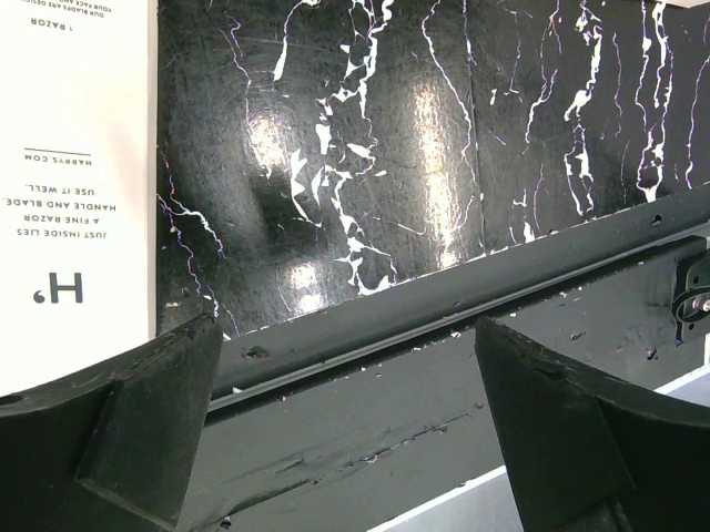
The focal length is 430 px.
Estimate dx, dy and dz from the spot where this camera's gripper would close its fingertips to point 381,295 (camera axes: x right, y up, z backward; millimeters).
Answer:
(16, 5, -100)

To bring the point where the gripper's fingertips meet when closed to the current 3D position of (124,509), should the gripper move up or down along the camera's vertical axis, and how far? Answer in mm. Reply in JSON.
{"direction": "down", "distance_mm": 28}

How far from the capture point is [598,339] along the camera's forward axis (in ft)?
1.029

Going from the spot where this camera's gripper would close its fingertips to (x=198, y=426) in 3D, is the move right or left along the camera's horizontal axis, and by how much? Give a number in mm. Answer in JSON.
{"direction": "left", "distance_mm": 44}

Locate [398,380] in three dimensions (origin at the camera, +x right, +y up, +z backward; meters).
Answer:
(0.026, -0.068, -0.264)

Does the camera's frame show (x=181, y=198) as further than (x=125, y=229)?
Yes

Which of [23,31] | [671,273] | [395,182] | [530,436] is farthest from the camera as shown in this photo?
[671,273]

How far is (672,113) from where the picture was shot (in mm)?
285

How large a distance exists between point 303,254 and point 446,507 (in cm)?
21.6

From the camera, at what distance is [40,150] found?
0.478 ft

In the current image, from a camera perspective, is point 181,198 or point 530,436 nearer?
point 530,436

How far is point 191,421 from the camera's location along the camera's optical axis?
0.119 metres

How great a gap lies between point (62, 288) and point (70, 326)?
0.61 inches

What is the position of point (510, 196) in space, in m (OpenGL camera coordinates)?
(0.092, 0.044, -0.259)

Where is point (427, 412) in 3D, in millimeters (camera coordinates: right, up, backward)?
(45, -91, -276)

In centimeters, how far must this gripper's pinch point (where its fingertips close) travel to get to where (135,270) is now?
8.8

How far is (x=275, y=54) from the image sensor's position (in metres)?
0.194

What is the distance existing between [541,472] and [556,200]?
8.36 inches

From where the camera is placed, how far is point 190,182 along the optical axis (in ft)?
0.645

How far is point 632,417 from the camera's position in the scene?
0.067 meters

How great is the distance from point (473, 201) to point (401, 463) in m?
0.172

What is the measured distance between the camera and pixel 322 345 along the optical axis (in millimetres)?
250

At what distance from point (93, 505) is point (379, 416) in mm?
205

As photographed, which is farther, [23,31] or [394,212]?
[394,212]

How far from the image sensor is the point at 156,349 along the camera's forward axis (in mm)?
104

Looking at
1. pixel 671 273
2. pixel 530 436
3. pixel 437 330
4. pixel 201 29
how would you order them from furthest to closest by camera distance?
pixel 671 273 > pixel 437 330 > pixel 201 29 > pixel 530 436

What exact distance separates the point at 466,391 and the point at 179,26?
0.255 m
